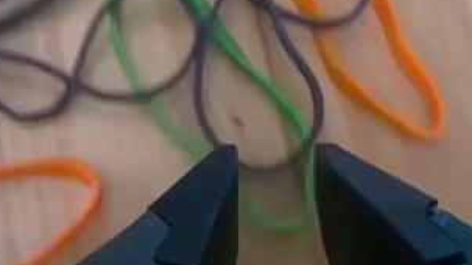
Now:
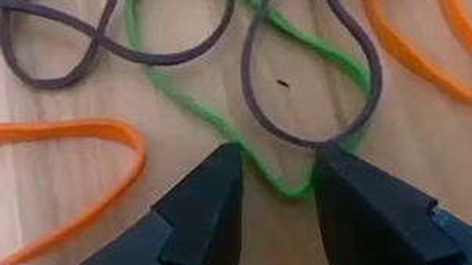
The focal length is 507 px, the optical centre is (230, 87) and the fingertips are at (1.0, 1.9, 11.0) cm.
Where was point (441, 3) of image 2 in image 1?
[389, 41]
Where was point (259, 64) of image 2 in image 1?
[214, 106]
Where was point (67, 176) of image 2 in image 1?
[25, 215]
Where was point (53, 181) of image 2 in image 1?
[11, 220]
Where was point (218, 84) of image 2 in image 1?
[175, 124]
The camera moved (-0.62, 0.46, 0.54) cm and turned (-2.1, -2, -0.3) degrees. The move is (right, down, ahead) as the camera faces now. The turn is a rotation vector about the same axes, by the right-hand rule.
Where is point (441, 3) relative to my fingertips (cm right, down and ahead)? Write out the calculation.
Match in image 1: (389, 41)
Lens distortion: small
Corrected for the turn = (389, 41) rotated by (2.1, 2, 0.3) degrees = (410, 22)
Parallax in x = 410 − 441 = -31 px
Pixels from centre = 410 − 230 = 180 px
Depth = (focal length × move right − pixels from centre × move ahead) / parallax = (507 × (-0.62) − 180 × 0.54) / (-31) = (-314.34 − 97.2) / (-31) = -411.54 / (-31) = 13.3 cm
Right of the camera = (x − centre x) × depth / focal length = (441 − 230) × 13.3 / 507 = 5.5 cm
Down from the camera = (y − centre y) × depth / focal length = (3 − 87) × 13.3 / 507 = -2.2 cm
From the fingertips = (right, down, depth) − fingertips = (5.5, -2.2, 13.3) − (1.0, 1.9, 11.0) = (4.5, -4.1, 2.3) cm
Between the fingers? no
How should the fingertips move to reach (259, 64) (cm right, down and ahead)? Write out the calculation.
Match in image 1: (214, 106)
Lens distortion: small
Corrected for the turn = (214, 106) rotated by (2.1, 2, 0.3) degrees = (232, 87)
Parallax in x = 232 − 259 = -27 px
Pixels from centre = 232 − 230 = 2 px
Depth = (focal length × move right − pixels from centre × move ahead) / parallax = (507 × (-0.62) − 2 × 0.54) / (-27) = (-314.34 − 1.08) / (-27) = -315.42 / (-27) = 11.7 cm
Right of the camera = (x − centre x) × depth / focal length = (259 − 230) × 11.7 / 507 = 0.7 cm
Down from the camera = (y − centre y) × depth / focal length = (64 − 87) × 11.7 / 507 = -0.5 cm
From the fingertips = (right, down, depth) − fingertips = (0.7, -0.5, 11.7) − (1.0, 1.9, 11.0) = (-0.3, -2.4, 0.7) cm
Between the fingers? no
